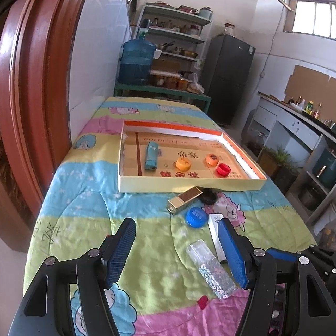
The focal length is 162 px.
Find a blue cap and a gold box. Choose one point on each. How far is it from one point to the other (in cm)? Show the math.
Blue cap: at (195, 216), depth ≈ 22.1 cm
Gold box: at (183, 199), depth ≈ 23.6 cm
Gap across the image ≈ 2.8 cm
Depth gap = 23.6 - 22.1 = 1.5 cm
Total distance = √(gap across the image² + depth gap²) = √(2.8² + 1.5²) = 3.2 cm
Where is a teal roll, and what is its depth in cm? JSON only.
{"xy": [151, 154], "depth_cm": 30.6}
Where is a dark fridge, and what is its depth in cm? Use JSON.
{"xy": [226, 78], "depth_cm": 192.6}
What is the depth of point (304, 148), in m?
1.21
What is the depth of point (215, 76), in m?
1.88
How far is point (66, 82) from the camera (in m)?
0.21
